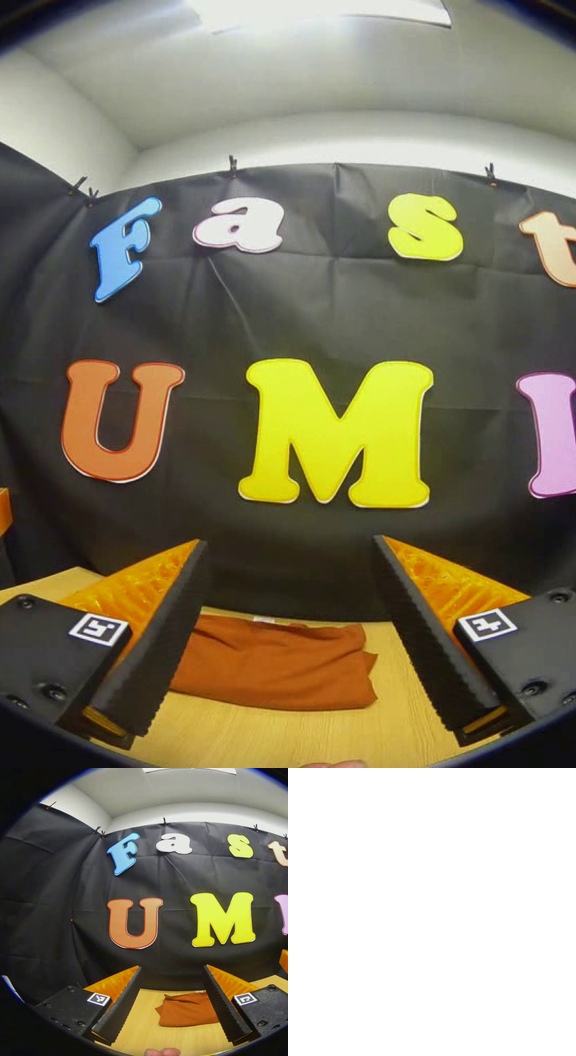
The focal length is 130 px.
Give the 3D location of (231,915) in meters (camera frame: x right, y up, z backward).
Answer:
(0.436, -0.020, -0.532)

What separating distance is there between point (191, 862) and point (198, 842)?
19.6cm

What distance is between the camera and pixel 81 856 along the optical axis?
2.570 ft

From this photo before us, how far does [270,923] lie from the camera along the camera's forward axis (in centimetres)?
43.9

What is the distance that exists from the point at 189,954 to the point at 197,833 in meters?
0.868

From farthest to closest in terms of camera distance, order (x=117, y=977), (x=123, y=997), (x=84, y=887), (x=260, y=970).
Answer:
(x=84, y=887)
(x=260, y=970)
(x=117, y=977)
(x=123, y=997)

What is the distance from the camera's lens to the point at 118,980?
0.359ft

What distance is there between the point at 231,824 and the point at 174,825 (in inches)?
17.75

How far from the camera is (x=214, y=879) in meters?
0.594

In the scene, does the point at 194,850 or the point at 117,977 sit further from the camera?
the point at 194,850

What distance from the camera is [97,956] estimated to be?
0.724 m

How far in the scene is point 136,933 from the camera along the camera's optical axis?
672mm

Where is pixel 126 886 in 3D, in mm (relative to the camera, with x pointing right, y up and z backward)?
(-106, 171, -730)

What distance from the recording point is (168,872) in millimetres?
668

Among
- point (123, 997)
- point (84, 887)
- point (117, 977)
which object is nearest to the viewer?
point (123, 997)

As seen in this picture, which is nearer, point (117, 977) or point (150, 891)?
point (117, 977)

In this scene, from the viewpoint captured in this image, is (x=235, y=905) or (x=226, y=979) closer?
(x=226, y=979)

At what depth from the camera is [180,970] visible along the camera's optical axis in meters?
0.581

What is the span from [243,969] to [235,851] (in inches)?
32.59

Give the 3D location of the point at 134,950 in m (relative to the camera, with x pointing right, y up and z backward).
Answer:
(-0.057, -0.229, -0.659)

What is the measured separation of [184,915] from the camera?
60.9 cm

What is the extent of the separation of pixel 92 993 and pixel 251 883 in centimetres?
82.3

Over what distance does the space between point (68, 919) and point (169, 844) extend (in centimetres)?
83.2
